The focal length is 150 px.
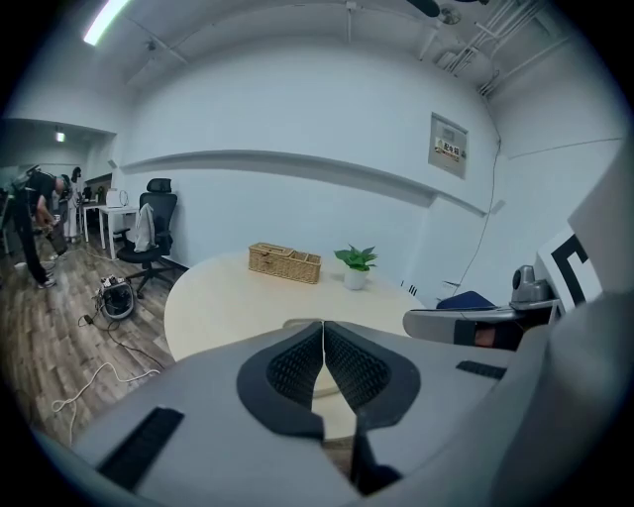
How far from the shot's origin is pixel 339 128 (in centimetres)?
100.7

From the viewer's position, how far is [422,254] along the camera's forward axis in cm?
124.8

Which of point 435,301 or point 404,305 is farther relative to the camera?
point 435,301

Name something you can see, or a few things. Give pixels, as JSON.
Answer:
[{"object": "container", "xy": [300, 324]}]

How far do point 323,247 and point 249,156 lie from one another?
45.10 inches

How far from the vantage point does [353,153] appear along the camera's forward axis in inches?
41.38

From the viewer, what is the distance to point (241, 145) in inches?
42.78

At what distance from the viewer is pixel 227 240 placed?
145.5 cm

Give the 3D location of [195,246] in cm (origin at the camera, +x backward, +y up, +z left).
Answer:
(-151.6, 5.8, 148.6)

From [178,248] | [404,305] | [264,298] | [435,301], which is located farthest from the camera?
[178,248]

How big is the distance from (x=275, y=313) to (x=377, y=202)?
1244 millimetres

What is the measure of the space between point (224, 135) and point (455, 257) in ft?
8.39

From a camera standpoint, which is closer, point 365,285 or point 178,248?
point 365,285

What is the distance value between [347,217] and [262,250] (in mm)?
924

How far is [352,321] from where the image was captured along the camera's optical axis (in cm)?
41.6

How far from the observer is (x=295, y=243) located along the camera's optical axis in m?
1.40

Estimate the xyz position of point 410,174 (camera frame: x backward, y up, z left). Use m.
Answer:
(-1.046, 0.631, -0.761)

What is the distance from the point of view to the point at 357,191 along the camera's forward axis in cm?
125.2
